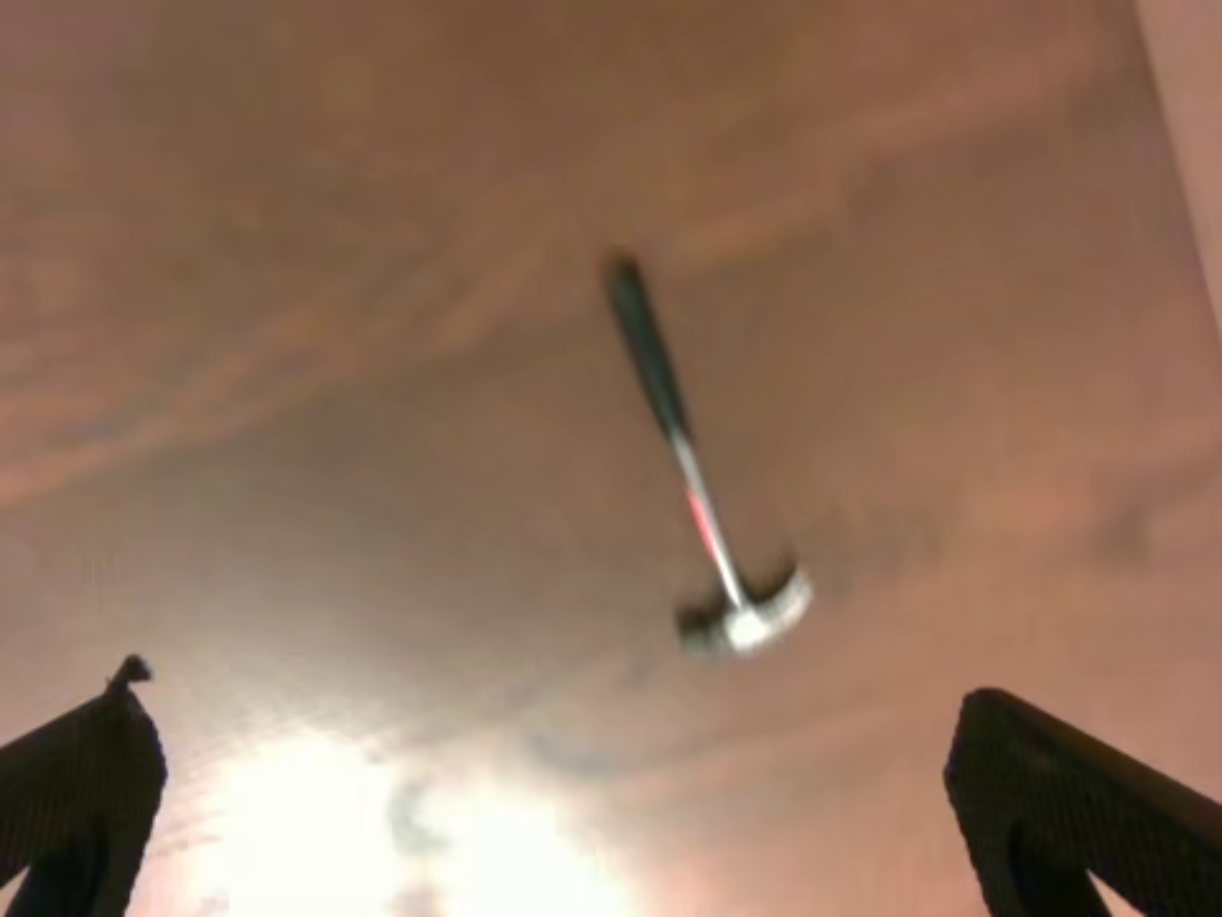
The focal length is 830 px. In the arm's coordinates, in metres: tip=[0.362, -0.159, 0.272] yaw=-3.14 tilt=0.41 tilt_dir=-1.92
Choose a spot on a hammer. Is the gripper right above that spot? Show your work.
Hammer: pixel (734, 627)
Where the gripper would land: (456, 506)
Gap right in the picture ≈ 0.131 m
Gap up in the picture ≈ -0.058 m
Picture right, in the arm's axes = (cos(yaw), sin(yaw)) = (cos(-3.14), sin(-3.14)) = (-1.000, -0.002)
Picture up, in the arm's axes = (-sin(yaw), cos(yaw)) = (0.002, -1.000)
Move = gap right · picture right + gap up · picture up = 0.131 · (-1.000, -0.002) + (-0.058) · (0.002, -1.000) = (-0.131, 0.058) m
Goal = tip + move = (0.362, -0.159) + (-0.131, 0.058) = (0.231, -0.101) m
Distance to move = √((-0.131)² + 0.058²) = 0.143 m
Lined up (within 0.02 m)? 0.143 ≥ 0.02, so no
